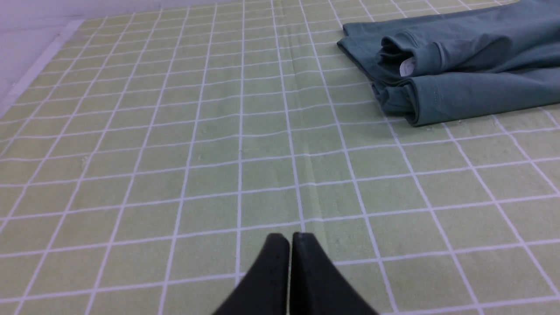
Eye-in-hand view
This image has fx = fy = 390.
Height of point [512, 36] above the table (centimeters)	5.6
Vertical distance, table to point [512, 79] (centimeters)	2.8
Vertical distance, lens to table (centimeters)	22.4
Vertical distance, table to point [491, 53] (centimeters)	4.4
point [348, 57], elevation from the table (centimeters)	0.0
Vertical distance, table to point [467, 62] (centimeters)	3.9
